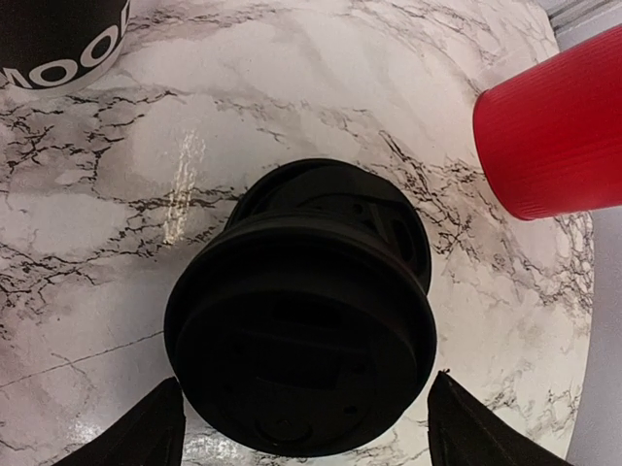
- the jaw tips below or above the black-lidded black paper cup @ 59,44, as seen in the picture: Below.
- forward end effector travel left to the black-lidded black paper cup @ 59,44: 1.4 inches.
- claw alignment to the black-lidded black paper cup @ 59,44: 3.2 inches to the left and 4.3 inches up.
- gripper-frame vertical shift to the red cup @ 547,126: 3.0 inches up.
